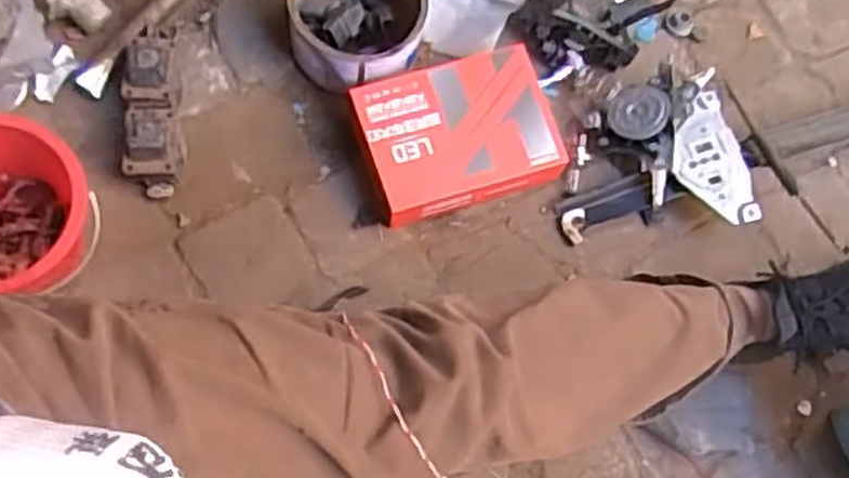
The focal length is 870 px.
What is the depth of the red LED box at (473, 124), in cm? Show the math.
Endpoints: (365, 161), (551, 104)
Real size: about 21.9 cm
Apparent size = sqrt((551 - 365)^2 + (161 - 104)^2) = 195 px
Depth = focal length * real size / apparent size = 870 * 21.9 / 195 = 97.7 cm
